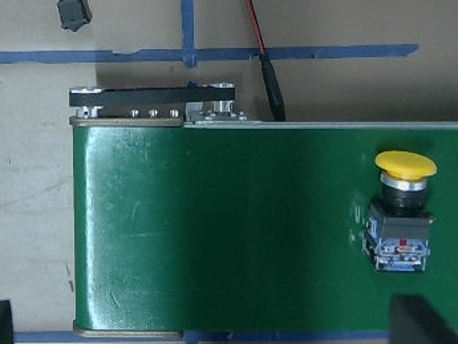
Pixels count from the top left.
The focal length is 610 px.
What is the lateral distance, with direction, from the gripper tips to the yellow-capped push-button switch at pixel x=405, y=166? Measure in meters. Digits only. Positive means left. -0.164
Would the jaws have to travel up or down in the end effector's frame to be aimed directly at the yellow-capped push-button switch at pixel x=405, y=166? down
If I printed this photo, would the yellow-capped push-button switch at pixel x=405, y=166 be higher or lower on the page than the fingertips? higher
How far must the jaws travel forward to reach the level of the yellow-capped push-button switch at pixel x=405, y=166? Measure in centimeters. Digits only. 25.9
